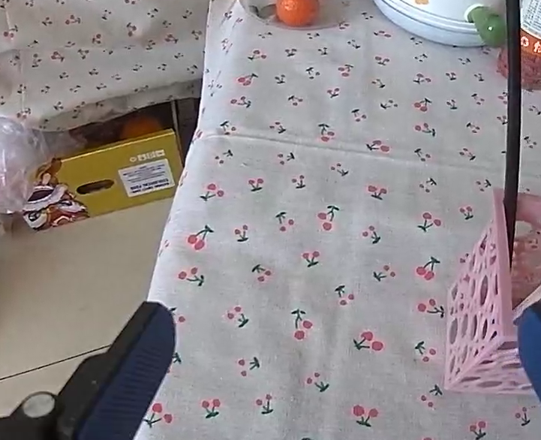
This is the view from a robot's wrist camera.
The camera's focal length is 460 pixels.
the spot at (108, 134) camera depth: 61.4cm.
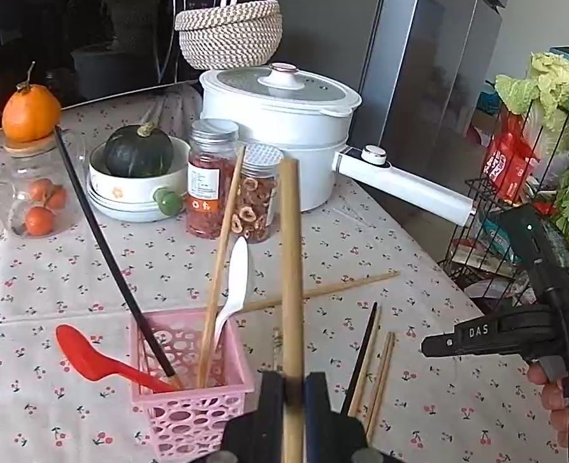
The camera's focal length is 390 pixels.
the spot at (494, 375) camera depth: 37.4cm.
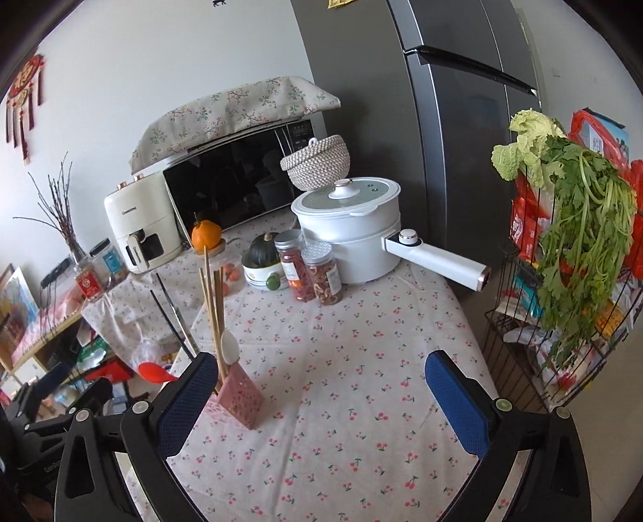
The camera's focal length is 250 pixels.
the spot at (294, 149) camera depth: 62.9cm.
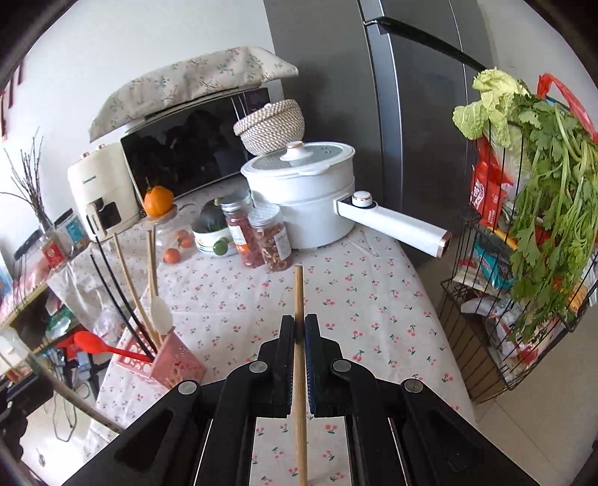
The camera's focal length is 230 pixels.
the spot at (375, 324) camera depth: 31.5cm.
